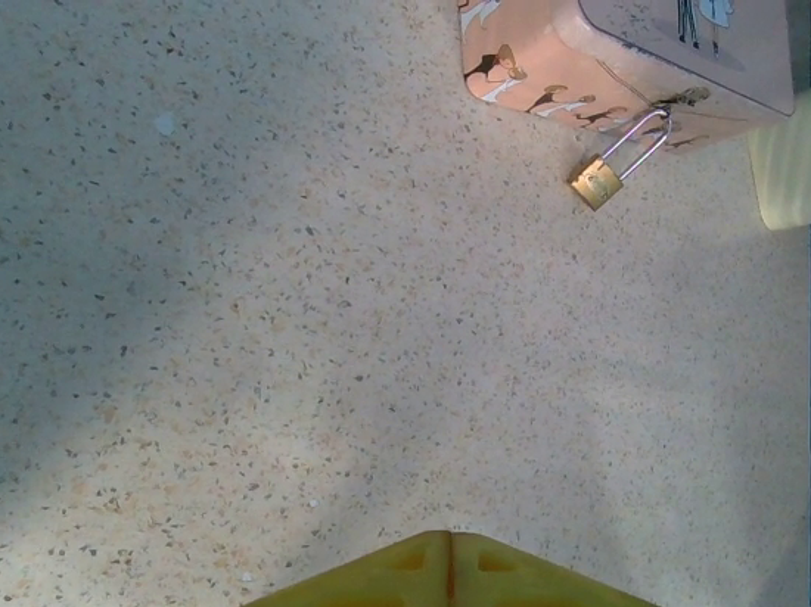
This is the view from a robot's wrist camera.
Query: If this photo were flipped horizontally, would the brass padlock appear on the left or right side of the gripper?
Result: Left.
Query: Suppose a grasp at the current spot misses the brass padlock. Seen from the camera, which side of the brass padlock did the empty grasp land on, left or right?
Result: Left.
